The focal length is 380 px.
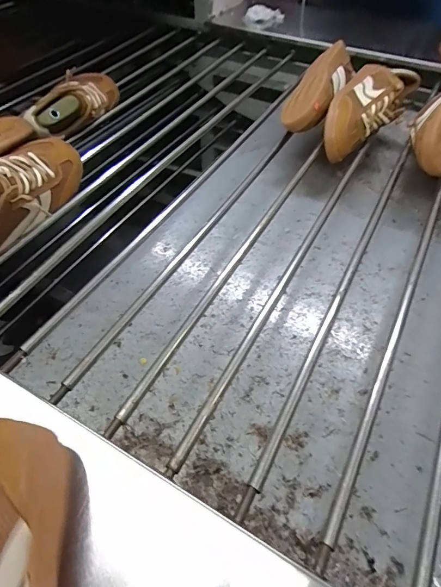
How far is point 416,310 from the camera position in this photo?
482mm

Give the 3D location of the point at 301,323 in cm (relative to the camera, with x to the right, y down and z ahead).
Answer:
(10.1, 3.7, 47.0)

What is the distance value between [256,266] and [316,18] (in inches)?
36.18

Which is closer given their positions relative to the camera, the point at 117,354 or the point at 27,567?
the point at 27,567

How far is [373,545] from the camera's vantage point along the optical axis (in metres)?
0.320

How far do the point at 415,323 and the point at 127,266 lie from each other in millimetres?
382

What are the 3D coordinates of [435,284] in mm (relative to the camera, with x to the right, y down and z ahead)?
(288, -12, 503)

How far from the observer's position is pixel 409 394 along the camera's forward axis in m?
0.407

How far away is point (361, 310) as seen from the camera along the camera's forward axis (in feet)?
1.577

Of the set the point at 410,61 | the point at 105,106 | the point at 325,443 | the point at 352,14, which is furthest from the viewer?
the point at 352,14

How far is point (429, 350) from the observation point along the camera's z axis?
0.442 meters

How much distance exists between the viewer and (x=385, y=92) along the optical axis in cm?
59.3

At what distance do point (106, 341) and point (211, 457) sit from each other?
156 millimetres

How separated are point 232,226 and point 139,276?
0.167m

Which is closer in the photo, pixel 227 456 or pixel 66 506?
pixel 66 506

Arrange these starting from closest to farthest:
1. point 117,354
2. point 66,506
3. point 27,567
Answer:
1. point 27,567
2. point 66,506
3. point 117,354

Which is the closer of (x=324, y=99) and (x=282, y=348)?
(x=282, y=348)

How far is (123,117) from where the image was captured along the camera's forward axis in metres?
0.752

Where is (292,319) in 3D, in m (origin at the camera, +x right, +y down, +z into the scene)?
(0.091, 0.033, 0.473)

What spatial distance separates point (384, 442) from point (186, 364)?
22.0 centimetres

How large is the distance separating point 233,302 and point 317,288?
4.58 inches

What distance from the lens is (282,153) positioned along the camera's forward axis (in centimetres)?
63.9

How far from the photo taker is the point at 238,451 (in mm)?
371
